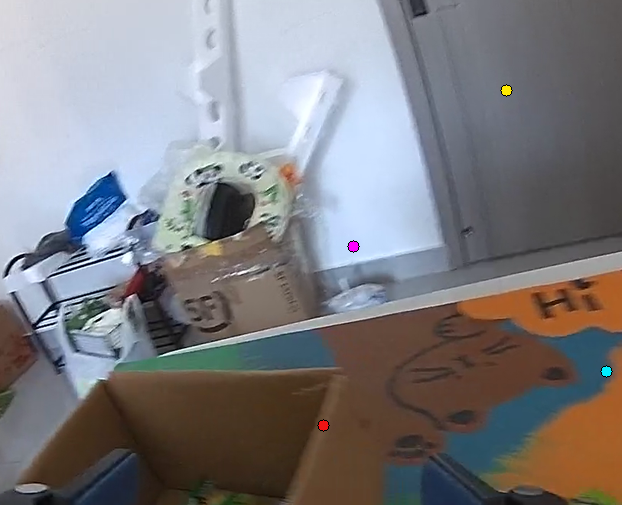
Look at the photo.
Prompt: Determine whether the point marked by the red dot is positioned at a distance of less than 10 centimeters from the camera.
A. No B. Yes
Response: A

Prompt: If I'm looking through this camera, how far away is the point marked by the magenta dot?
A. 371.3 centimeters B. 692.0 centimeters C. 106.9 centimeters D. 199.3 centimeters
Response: D

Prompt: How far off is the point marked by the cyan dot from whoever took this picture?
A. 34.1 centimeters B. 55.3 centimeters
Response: A

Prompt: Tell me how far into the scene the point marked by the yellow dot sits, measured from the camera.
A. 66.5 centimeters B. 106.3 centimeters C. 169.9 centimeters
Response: C

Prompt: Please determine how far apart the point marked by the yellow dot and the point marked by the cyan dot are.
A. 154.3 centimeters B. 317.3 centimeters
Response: A

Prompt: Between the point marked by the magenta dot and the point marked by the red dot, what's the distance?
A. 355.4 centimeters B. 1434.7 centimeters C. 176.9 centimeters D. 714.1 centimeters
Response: C

